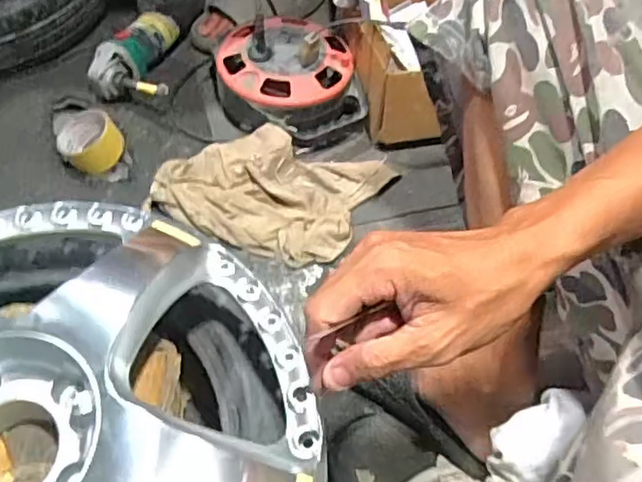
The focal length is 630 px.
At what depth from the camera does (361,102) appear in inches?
36.68

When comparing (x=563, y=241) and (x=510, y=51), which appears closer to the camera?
(x=563, y=241)

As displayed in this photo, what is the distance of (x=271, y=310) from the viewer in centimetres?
51.9

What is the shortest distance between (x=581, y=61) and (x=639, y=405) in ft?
0.92

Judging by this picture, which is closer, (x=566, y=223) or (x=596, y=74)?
(x=566, y=223)

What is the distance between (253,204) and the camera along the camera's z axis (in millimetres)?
846

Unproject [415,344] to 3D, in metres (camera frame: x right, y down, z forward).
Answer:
(0.050, 0.055, 0.351)

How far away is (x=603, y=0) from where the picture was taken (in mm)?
479

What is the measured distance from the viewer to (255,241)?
832mm

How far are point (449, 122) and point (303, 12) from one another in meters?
0.54

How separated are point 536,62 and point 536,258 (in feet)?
0.69

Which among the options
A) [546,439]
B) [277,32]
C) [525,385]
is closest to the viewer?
[546,439]

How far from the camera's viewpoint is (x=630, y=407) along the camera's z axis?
11.76 inches

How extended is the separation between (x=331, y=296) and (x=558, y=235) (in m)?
0.13

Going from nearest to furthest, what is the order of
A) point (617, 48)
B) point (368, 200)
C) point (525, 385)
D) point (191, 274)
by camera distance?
1. point (617, 48)
2. point (191, 274)
3. point (525, 385)
4. point (368, 200)

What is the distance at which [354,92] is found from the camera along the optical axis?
0.94m

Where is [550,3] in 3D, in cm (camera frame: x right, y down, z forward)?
(17.6, -18.3, 49.1)

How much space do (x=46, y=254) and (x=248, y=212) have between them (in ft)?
0.94

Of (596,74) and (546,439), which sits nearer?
(596,74)

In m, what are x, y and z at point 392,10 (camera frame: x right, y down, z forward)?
(0.119, -0.382, 1.037)

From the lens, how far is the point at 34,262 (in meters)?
0.63

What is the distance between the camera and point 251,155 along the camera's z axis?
0.85m

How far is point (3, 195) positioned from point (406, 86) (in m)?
0.58
